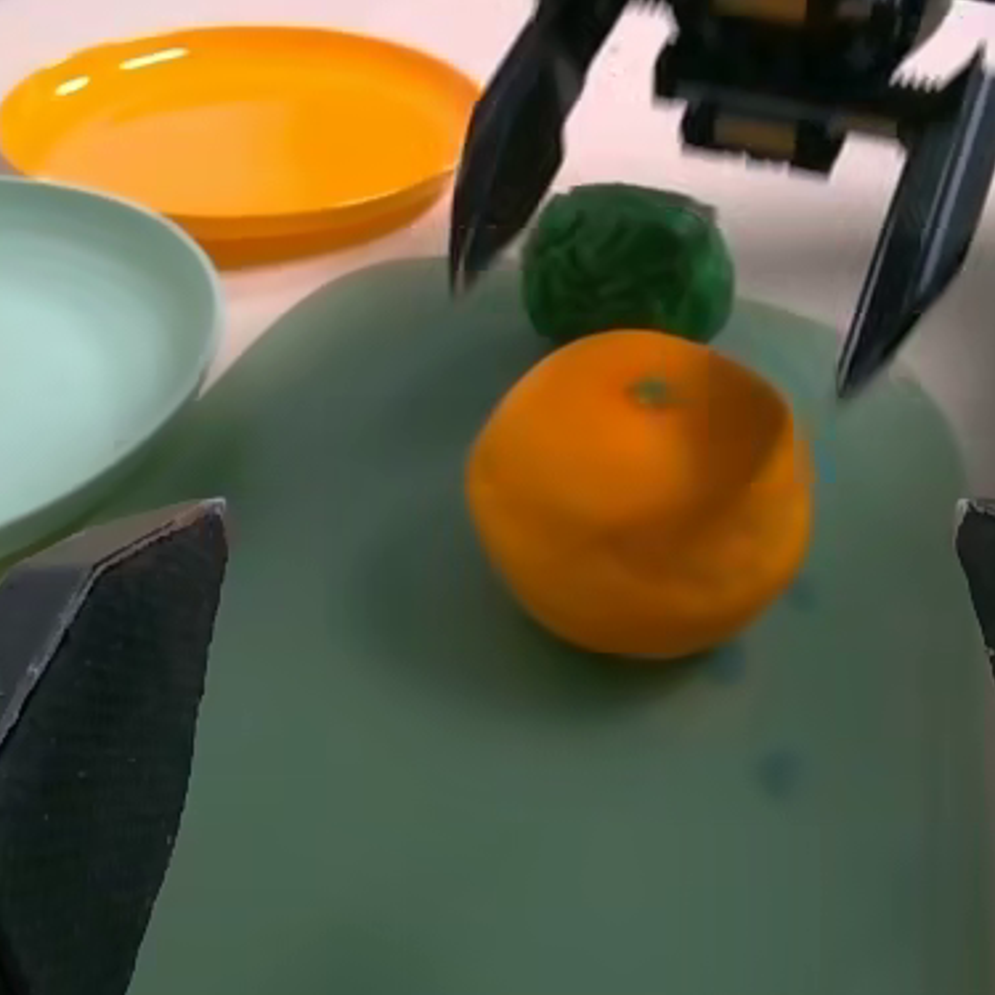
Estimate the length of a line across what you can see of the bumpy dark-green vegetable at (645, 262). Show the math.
True size ≈ 6.1 cm
Opposite edges: (520, 265), (730, 261)
Apparent size = √((730 - 520)² + (265 - 261)²) = 210 px
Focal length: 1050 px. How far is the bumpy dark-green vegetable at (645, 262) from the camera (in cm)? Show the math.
Distance = focal length · true size / apparent size = 1050 · 6.1 / 210 = 30.5 cm
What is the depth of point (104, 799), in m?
0.072
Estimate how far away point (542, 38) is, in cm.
22.0
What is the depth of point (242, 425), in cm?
29.7
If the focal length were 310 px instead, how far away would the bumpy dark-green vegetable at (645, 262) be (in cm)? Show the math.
Distance = focal length · true size / apparent size = 310 · 6.1 / 210 = 9.0 cm
